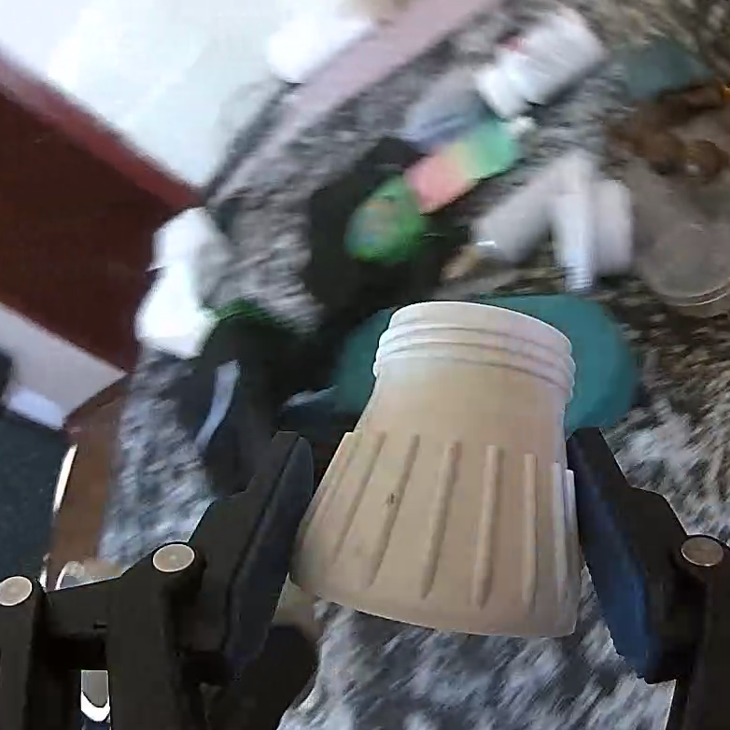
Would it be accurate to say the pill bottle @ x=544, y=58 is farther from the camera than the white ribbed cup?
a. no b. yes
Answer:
b
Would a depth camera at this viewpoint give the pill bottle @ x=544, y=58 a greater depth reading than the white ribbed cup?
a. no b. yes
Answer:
b
